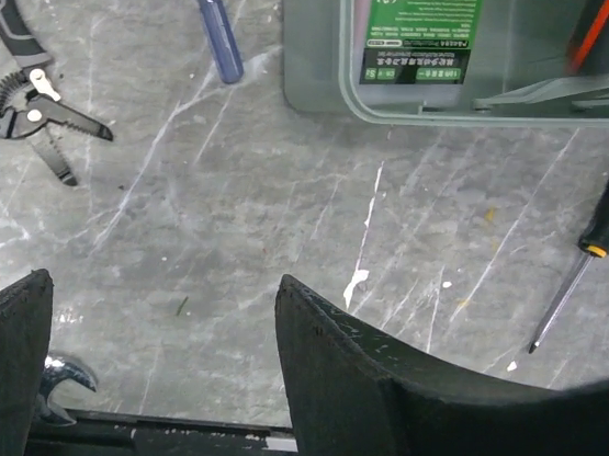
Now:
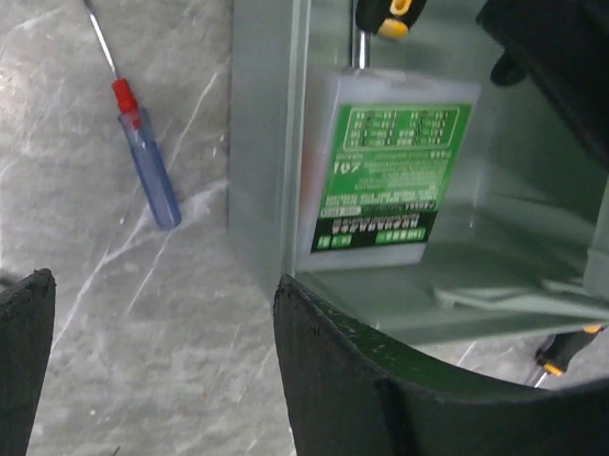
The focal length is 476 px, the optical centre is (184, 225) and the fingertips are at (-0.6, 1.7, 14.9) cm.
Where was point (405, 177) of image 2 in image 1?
[439, 12]
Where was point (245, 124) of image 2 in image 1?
out of view
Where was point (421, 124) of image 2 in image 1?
out of view
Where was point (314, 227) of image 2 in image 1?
[362, 56]
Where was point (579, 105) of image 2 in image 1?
out of view
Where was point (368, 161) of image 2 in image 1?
out of view
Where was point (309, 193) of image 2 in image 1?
[357, 24]
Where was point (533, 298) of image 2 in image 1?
[563, 79]
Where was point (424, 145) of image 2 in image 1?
out of view
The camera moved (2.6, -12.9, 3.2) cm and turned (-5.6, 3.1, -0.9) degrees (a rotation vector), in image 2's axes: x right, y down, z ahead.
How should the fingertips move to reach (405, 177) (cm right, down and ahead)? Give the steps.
Match in image 1: (439, 12)
Lens distortion: small
Without the rotation = (439, 12) rotated by (5.6, -3.1, 0.9) degrees = (422, -36)
Shift in y = -36 − 177 = -213 px
Pixels from centre = -36 − 225 = -261 px
Depth = (focal length × move down − pixels from centre × move ahead) / shift = (476 × (-12.9) − (-261) × 3.2) / (-213) = (-6140.4 − (-835.2)) / (-213) = -5305.2 / (-213) = 24.9 cm
Right of the camera ≈ 11.7 cm
Down from the camera ≈ -2.6 cm
From the fingertips = (right, down, depth) − fingertips = (11.7, -2.6, 24.9) − (-0.6, 1.7, 14.9) = (12.3, -4.3, 10.0) cm
Would closing now pinch that exact spot? no
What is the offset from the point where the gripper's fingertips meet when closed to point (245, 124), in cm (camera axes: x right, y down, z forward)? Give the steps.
Match in image 1: out of view, so can't triangulate
Estimated depth ≈ 24.3 cm
Right of the camera = (x − centre x) × depth / focal length = (245 − 184) × 24.3 / 476 = 3.1 cm
Down from the camera = (y − centre y) × depth / focal length = (124 − 225) × 24.3 / 476 = -5.2 cm
From the fingertips = (right, down, depth) − fingertips = (3.1, -5.2, 24.3) − (-0.6, 1.7, 14.9) = (3.7, -6.9, 9.4) cm
Would closing now pinch that exact spot? no
